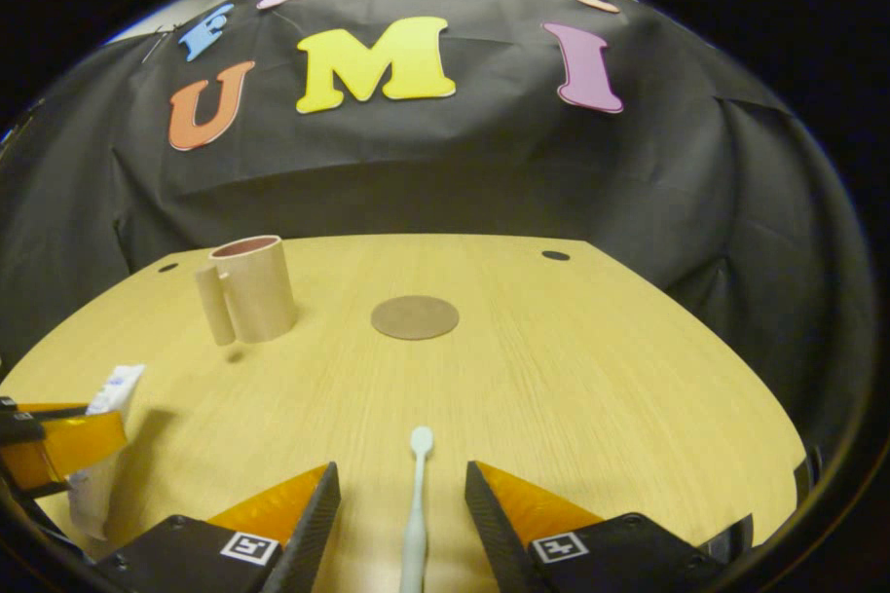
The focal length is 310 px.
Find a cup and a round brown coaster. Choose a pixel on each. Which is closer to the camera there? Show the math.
Cup: pixel (241, 278), depth ≈ 25.4 cm
Round brown coaster: pixel (415, 317), depth ≈ 33.5 cm
Depths: 25.4 < 33.5
Closer: cup
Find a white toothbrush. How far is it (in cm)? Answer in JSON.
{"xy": [415, 568], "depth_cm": 10.6}
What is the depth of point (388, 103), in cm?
49.9
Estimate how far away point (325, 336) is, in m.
0.307
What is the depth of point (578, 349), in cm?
26.7
